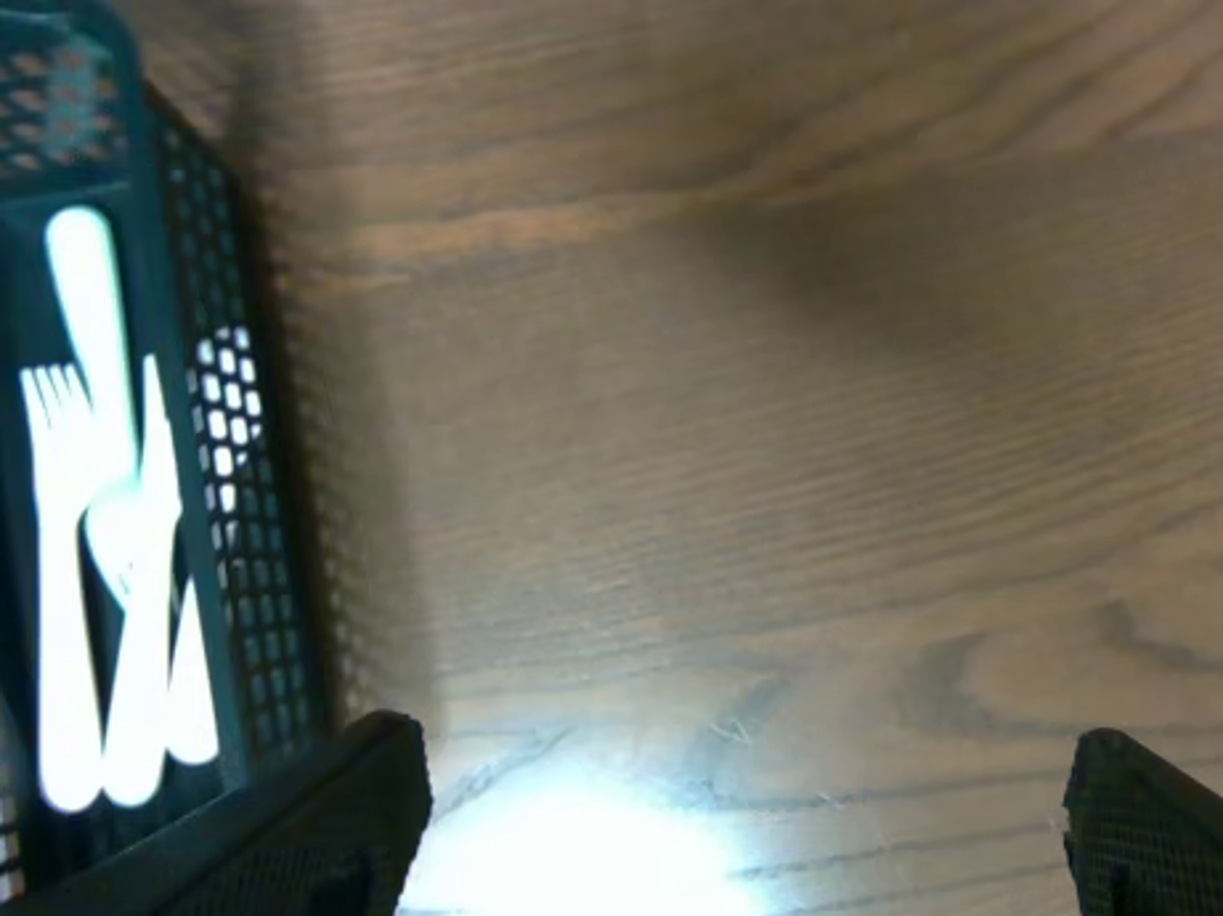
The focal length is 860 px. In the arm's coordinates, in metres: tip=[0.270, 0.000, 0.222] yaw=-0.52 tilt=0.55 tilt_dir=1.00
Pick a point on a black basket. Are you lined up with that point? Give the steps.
Black basket: pixel (38, 128)
Going straight down, the gripper lands at: (721, 639)
Error right in the picture: about -0.242 m
Error up in the picture: about 0.176 m
Picture right, in the arm's axes = (cos(yaw), sin(yaw)) = (cos(-0.52), sin(-0.52)) = (0.868, -0.497)
Picture up, in the arm's axes = (-sin(yaw), cos(yaw)) = (0.497, 0.868)
Move = error right * picture right + error up * picture up = -0.242 * (0.868, -0.497) + 0.176 * (0.497, 0.868) = (-0.123, 0.273) m
Goal = tip + move = (0.270, 0.000) + (-0.123, 0.273) = (0.147, 0.273) m
Distance to move = sqrt((-0.123)^2 + 0.273^2) = 0.299 m
Lined up (within 0.02 m)? 0.299 >= 0.02, so no
